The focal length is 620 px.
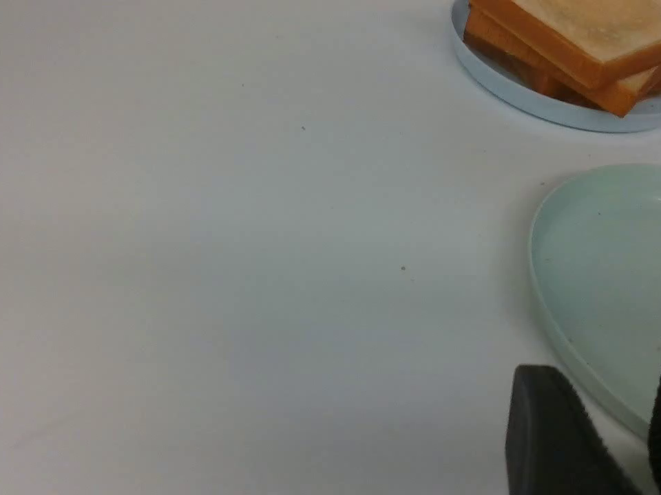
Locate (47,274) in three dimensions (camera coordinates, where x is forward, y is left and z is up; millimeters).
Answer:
(273, 120, -12)

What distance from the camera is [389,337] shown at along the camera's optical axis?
26.9 centimetres

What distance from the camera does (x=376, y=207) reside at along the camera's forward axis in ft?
1.064

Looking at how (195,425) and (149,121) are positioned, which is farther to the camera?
(149,121)

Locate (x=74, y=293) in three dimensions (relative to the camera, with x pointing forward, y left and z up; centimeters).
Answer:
(26.8, 10.7, -2.0)

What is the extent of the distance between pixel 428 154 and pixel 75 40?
0.228 metres

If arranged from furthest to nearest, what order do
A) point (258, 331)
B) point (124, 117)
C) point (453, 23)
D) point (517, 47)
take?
point (453, 23)
point (517, 47)
point (124, 117)
point (258, 331)

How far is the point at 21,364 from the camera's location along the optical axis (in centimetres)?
24.4

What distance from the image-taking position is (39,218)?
29.5 centimetres

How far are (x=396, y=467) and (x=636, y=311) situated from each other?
0.476 feet

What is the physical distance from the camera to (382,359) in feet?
0.856

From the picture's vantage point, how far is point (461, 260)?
1.000 ft

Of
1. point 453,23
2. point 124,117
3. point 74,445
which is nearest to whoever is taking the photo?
point 74,445

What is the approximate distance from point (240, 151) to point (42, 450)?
0.588ft

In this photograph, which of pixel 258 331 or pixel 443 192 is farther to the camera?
pixel 443 192

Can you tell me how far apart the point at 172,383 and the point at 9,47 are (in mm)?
256

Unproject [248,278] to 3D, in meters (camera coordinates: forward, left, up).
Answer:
(0.283, 0.037, -0.014)

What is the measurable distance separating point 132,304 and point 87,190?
0.076m

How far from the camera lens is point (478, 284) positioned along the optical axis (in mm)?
295

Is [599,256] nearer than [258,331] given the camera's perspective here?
No

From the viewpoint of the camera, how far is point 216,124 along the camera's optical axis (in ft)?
1.171

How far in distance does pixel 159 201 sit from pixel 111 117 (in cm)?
7.2

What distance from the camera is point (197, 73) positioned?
0.387m
